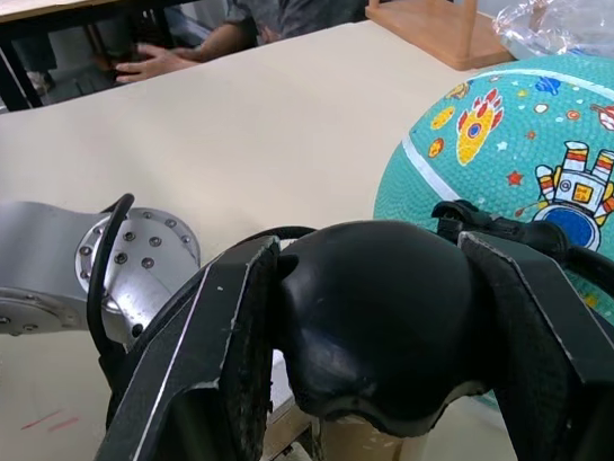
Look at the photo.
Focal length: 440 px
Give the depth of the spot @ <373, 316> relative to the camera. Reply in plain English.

The depth of the spot @ <373, 316> is 2.8 inches.

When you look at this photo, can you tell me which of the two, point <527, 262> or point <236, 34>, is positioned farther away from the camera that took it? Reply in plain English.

In this photo, of point <527, 262> and point <236, 34>, the more distant one is point <236, 34>.

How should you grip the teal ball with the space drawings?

Hold it gently but securely from opposite sides so that it doesn't roll away.

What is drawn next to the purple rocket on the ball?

The rocket is yellow and red, not purple.

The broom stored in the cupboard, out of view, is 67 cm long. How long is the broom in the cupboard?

The broom in the cupboard is 67 cm long.

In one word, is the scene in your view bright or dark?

Bright

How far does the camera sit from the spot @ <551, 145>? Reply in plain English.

In this image, the depth of the spot @ <551, 145> is roughly 6.4 inches.

